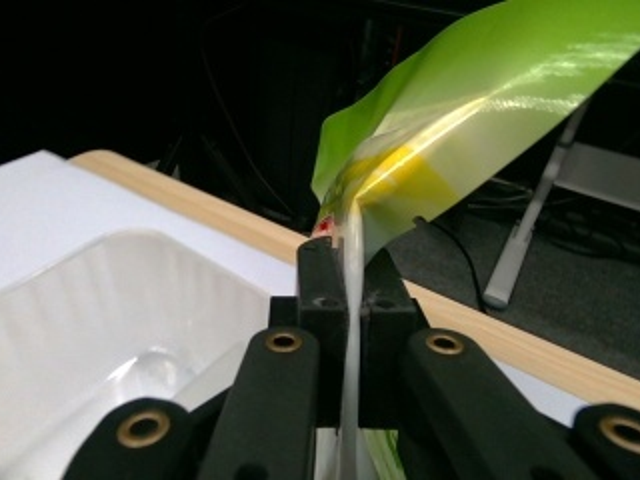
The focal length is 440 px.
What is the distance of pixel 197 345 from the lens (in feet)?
0.861

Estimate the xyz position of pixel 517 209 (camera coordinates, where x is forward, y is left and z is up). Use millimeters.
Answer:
(1690, -745, 118)

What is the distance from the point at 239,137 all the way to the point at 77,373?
1.209m

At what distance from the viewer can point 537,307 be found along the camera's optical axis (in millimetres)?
1348

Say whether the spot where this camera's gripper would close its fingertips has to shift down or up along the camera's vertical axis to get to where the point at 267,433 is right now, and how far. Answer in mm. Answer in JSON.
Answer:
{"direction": "down", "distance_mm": 17}

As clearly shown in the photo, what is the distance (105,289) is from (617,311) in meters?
1.527

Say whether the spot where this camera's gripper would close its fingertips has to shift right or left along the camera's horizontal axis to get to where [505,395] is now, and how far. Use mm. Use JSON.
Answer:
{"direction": "right", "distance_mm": 22}

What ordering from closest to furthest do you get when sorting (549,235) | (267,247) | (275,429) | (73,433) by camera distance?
1. (275,429)
2. (73,433)
3. (267,247)
4. (549,235)

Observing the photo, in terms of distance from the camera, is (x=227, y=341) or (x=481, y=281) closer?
(x=227, y=341)

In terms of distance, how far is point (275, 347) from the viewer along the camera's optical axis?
68 mm

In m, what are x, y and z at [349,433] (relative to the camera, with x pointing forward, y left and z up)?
(0.076, -0.005, -0.034)

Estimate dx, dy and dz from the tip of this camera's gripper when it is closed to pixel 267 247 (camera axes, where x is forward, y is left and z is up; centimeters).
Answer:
(28.7, 5.2, 0.0)

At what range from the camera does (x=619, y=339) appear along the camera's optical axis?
4.183 ft

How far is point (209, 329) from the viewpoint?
0.247m

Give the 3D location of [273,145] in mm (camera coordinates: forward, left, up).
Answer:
(1378, 151, 302)

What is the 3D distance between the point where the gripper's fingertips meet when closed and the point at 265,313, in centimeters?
10.3

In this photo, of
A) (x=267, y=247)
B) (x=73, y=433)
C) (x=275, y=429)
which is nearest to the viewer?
(x=275, y=429)

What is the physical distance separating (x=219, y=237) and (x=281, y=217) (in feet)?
3.567

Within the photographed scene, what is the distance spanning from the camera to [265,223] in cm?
43.5

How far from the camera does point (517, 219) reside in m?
1.679

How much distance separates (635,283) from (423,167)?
1.715 m

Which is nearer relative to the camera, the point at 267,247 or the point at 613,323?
the point at 267,247

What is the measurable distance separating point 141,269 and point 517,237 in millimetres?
1495

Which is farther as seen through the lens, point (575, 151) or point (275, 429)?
point (575, 151)

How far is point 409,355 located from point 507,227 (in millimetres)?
1755

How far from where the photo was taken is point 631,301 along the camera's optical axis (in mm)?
1401

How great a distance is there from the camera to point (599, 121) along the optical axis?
131.5cm
